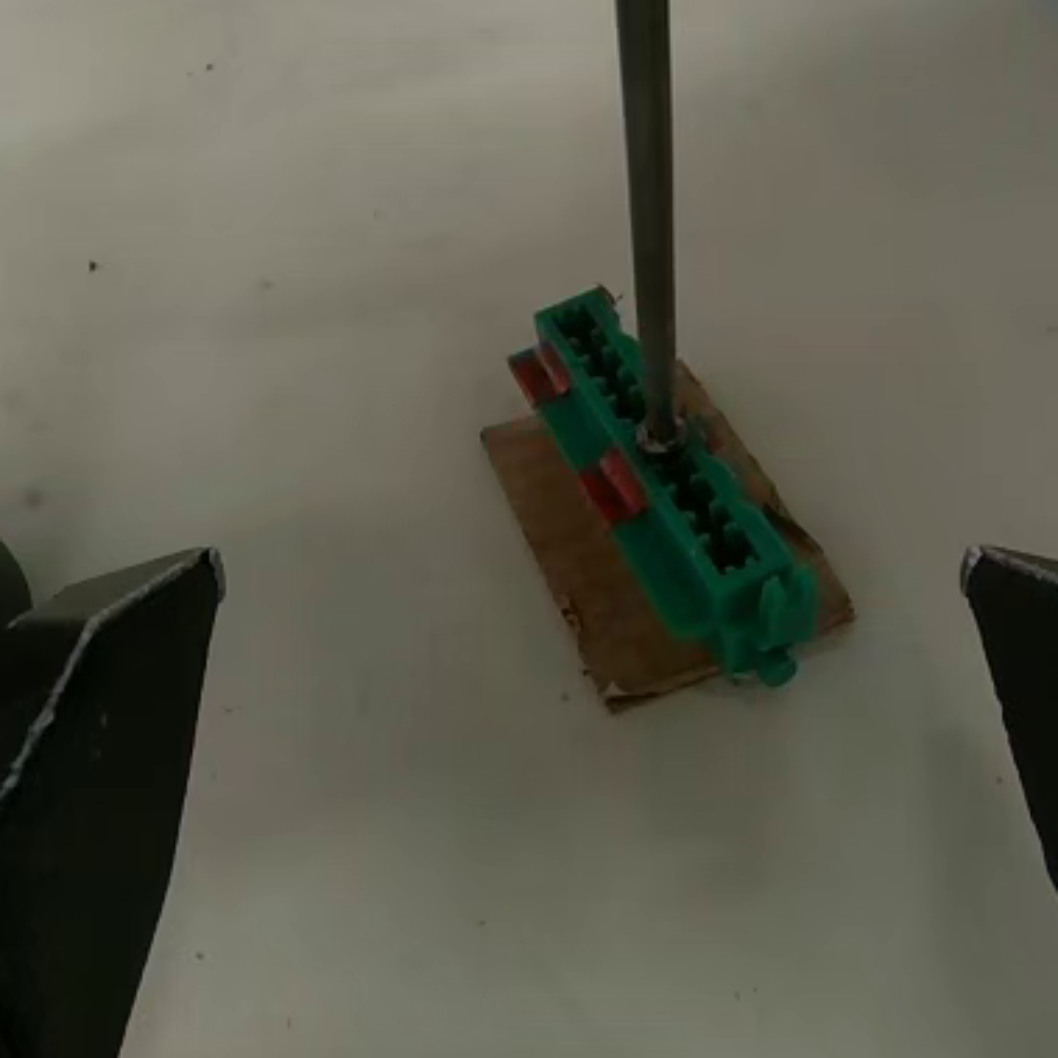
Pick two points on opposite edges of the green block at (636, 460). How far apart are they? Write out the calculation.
True size ≈ 4.8 cm
Edges: (537, 325), (792, 671)
Size in the image = √((792 − 537)² + (671 − 325)²) = 430 px
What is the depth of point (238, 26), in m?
0.217
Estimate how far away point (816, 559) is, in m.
0.117
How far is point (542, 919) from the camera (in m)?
0.103
